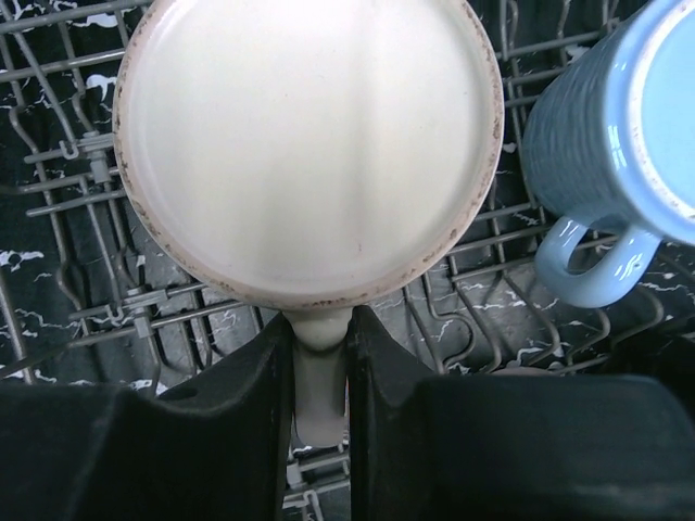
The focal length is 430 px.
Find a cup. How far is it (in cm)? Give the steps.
Position in the image: (609, 151)
Opposite edges: (608, 36), (608, 304)
Apparent size = 304 - 36 = 268 px
Real size ≈ 10.5 cm
Depth = focal length · real size / apparent size = 430 · 10.5 / 268 = 16.8 cm
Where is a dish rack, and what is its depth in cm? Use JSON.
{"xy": [100, 308], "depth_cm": 23.2}
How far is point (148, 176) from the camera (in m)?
0.10
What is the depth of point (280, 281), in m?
0.10
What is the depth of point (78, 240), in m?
0.23
